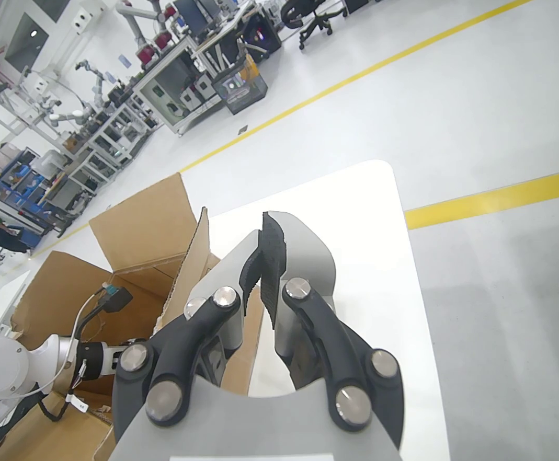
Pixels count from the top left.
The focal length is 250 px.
Estimate depth: the surface at (457, 333). (Unit: millimetres)
about 791 mm
Which one's nearer, the surface at (383, 81) or the surface at (166, 256)?
the surface at (166, 256)
depth of the surface at (45, 210)
(Unit: millimetres)
about 4202 mm
Out of the surface at (430, 200) and the surface at (356, 300), which one is the farther away?
the surface at (430, 200)
Camera distance of the surface at (354, 307) (millimetres)?
about 370 mm
